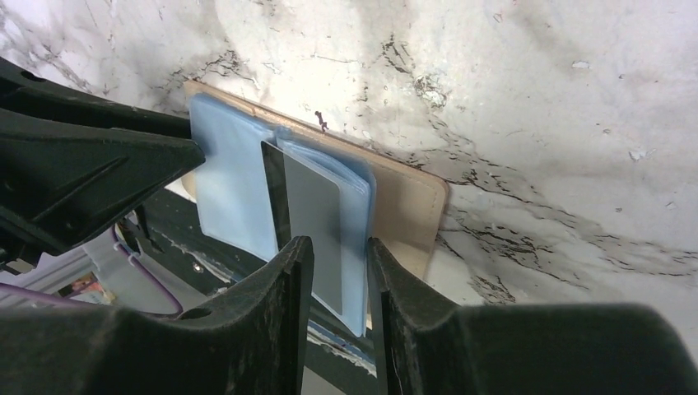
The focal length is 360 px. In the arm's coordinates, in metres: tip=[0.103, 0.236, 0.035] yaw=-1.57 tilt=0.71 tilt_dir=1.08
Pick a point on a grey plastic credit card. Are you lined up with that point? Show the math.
Grey plastic credit card: at (312, 197)
Spot straight below the gripper: (350, 235)
Error right in the image ≈ -0.023 m
Error up in the image ≈ 0.010 m
Image right, in the arm's axes = (cos(yaw), sin(yaw)) = (cos(-1.57), sin(-1.57)) = (0.001, -1.000)
Image up, in the arm's axes = (-sin(yaw), cos(yaw)) = (1.000, 0.001)
Move = error right * image right + error up * image up = -0.023 * (0.001, -1.000) + 0.010 * (1.000, 0.001) = (0.010, 0.023) m
Target = tip + move = (0.103, 0.236) + (0.010, 0.023) = (0.113, 0.259) m
Distance to move = sqrt(0.010^2 + 0.023^2) = 0.025 m
Lined up (within 0.02 m)? 0.025 >= 0.02, so no
